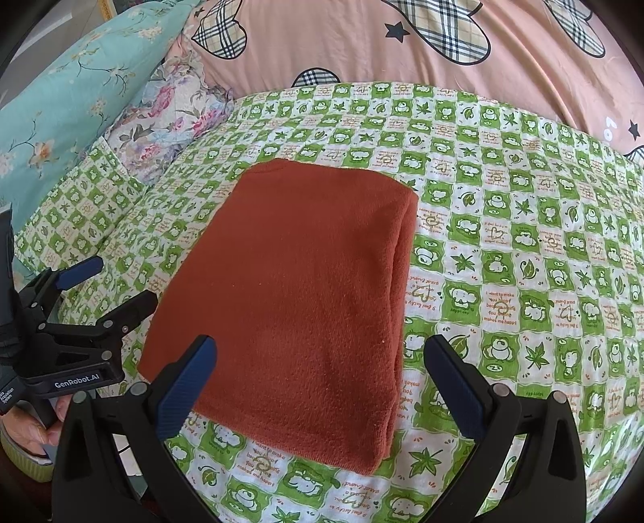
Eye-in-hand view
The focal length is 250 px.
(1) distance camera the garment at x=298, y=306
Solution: That's 191 mm.
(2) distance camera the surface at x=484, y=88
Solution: That's 281 mm.
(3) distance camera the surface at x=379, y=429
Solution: That's 127 mm.
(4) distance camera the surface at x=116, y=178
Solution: That's 417 mm.
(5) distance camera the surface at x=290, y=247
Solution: That's 225 mm.
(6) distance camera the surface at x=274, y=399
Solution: That's 160 mm.
